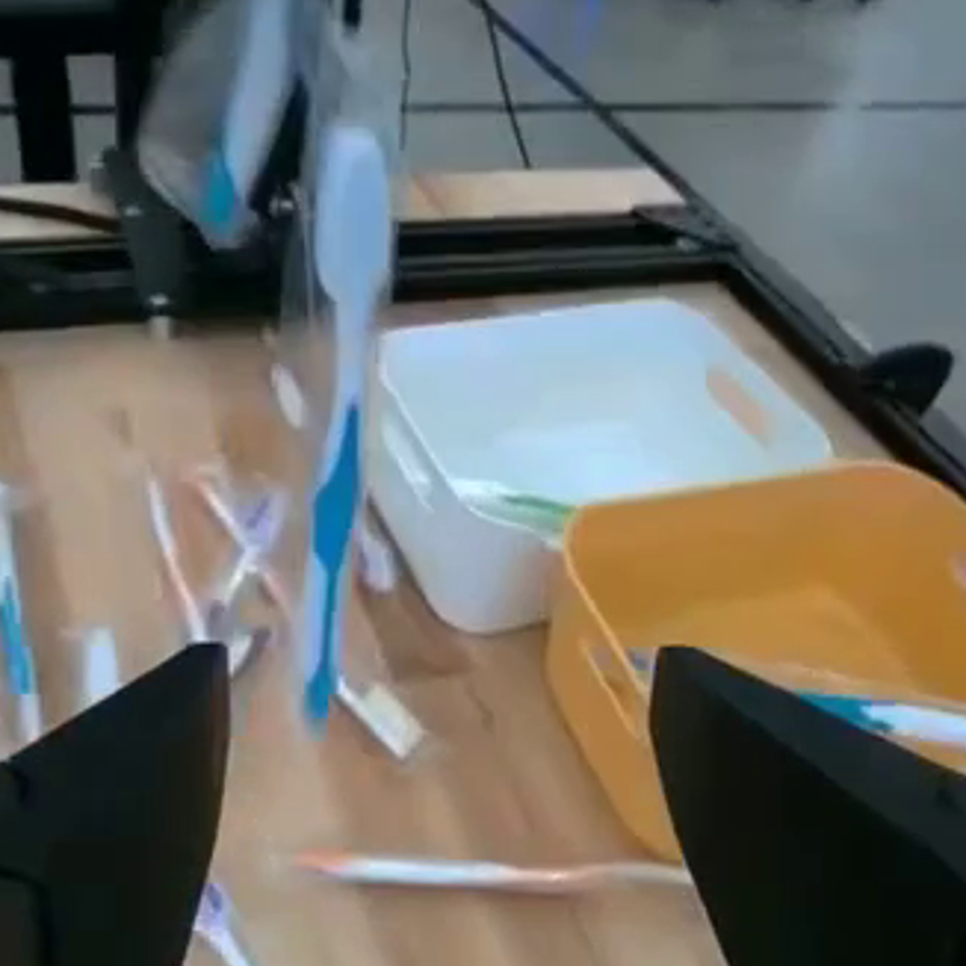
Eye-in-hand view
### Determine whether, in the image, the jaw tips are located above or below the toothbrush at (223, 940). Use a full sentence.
In the image, the jaw tips are above the toothbrush at (223, 940).

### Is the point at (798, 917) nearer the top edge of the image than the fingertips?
No.

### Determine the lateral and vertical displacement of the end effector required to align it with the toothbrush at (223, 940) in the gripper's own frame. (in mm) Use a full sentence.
Along its own axes, the gripper should go toward the toothbrush at (223, 940) by 56 millimetres left and 198 millimetres down.

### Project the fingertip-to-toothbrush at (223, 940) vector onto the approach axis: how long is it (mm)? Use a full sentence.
The forward offset of the toothbrush at (223, 940) from the gripper's fingertips along the gripper's pointing direction is 165 millimetres.

